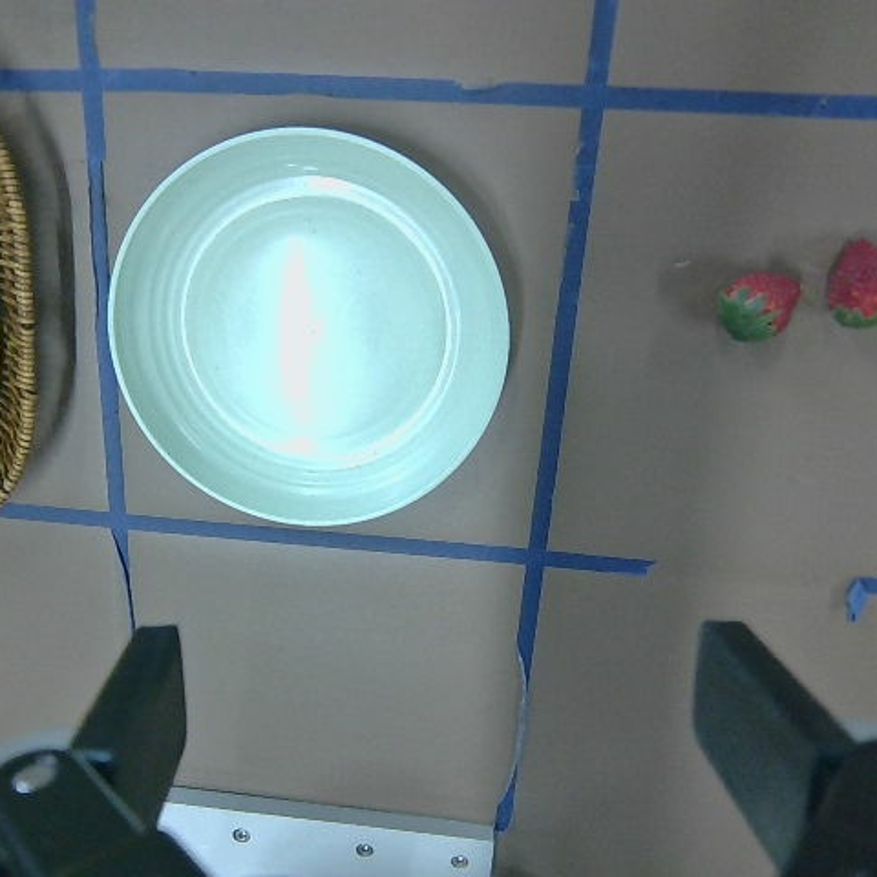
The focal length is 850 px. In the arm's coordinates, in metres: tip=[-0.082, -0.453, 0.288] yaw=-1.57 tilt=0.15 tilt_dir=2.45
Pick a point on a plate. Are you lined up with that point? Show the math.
Plate: pixel (311, 311)
Spot straight below the gripper: (464, 337)
Gap right in the picture ≈ -0.077 m
Gap up in the picture ≈ 0.011 m
Picture right, in the arm's axes = (cos(yaw), sin(yaw)) = (cos(-1.57), sin(-1.57)) = (0.001, -1.000)
Picture up, in the arm's axes = (-sin(yaw), cos(yaw)) = (1.000, 0.001)
Move = gap right × picture right + gap up × picture up = -0.077 × (0.001, -1.000) + 0.011 × (1.000, 0.001) = (0.011, 0.077) m
Target = tip + move = (-0.082, -0.453) + (0.011, 0.077) = (-0.071, -0.376) m
Distance to move = √(0.011² + 0.077²) = 0.078 m
Lined up (within 0.02 m)? 0.078 ≥ 0.02, so no
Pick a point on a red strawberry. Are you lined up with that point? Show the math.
Red strawberry: pixel (866, 282)
Spot straight below the gripper: (464, 337)
Gap right in the picture ≈ 0.177 m
Gap up in the picture ≈ 0.028 m
Picture right, in the arm's axes = (cos(yaw), sin(yaw)) = (cos(-1.57), sin(-1.57)) = (0.001, -1.000)
Picture up, in the arm's axes = (-sin(yaw), cos(yaw)) = (1.000, 0.001)
Move = gap right × picture right + gap up × picture up = 0.177 × (0.001, -1.000) + 0.028 × (1.000, 0.001) = (0.028, -0.177) m
Target = tip + move = (-0.082, -0.453) + (0.028, -0.177) = (-0.054, -0.630) m
Distance to move = √(0.028² + (-0.177)²) = 0.179 m
Lined up (within 0.02 m)? 0.179 ≥ 0.02, so no
